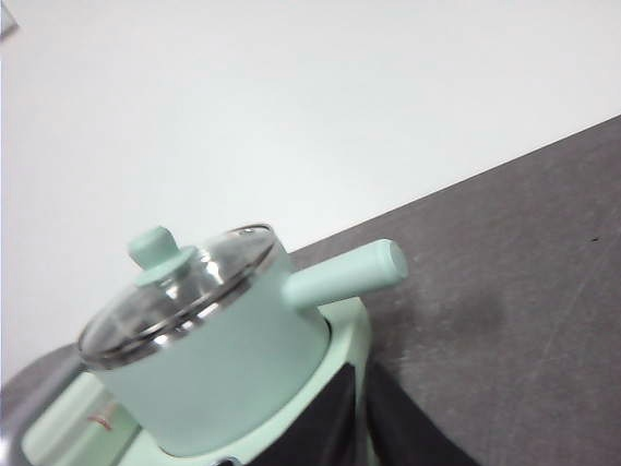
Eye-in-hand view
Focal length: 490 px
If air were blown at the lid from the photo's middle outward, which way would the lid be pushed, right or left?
Left.

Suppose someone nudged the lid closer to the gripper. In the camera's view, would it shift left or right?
Right.

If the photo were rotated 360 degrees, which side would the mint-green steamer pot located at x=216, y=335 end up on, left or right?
Left.

